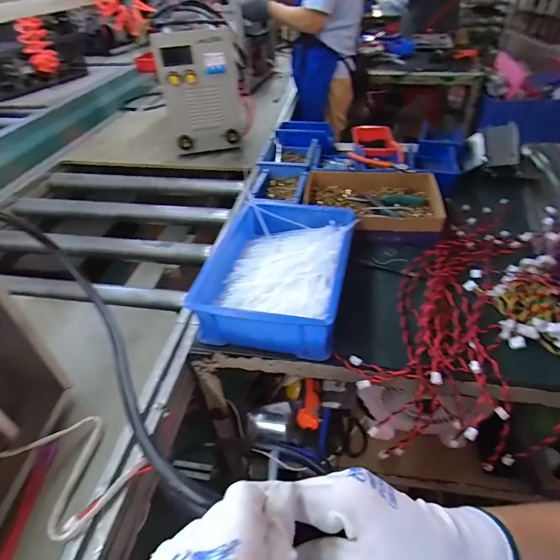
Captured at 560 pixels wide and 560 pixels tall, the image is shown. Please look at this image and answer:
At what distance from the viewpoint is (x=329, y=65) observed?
4.712 ft

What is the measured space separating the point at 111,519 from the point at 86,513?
0.027 meters

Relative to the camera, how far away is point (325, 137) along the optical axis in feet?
3.322

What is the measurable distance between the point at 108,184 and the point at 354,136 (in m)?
0.813

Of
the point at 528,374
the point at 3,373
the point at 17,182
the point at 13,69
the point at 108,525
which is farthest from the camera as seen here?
the point at 13,69

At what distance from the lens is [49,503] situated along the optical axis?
413 millimetres

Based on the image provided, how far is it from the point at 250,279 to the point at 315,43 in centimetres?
120.3

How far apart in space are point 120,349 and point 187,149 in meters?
0.893

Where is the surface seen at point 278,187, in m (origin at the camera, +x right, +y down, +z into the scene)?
(-0.004, -0.205, 0.829)

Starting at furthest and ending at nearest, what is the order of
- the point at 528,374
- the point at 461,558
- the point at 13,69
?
the point at 13,69
the point at 528,374
the point at 461,558

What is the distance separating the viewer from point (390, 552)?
0.769 feet

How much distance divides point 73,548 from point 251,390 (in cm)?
46.7

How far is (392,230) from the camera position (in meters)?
0.707

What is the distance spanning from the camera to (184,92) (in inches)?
40.23

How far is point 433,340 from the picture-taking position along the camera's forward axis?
530 mm

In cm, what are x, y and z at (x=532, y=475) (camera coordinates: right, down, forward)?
(48.9, 38.0, 72.5)

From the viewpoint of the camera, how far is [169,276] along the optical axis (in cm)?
114.0

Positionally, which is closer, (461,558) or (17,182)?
(461,558)

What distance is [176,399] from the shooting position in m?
0.539

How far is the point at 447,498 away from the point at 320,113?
1.363 metres

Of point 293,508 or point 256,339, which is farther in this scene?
point 256,339

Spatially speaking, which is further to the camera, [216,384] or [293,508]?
[216,384]

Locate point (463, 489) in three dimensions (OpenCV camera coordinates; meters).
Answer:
(0.374, 0.428, 0.763)
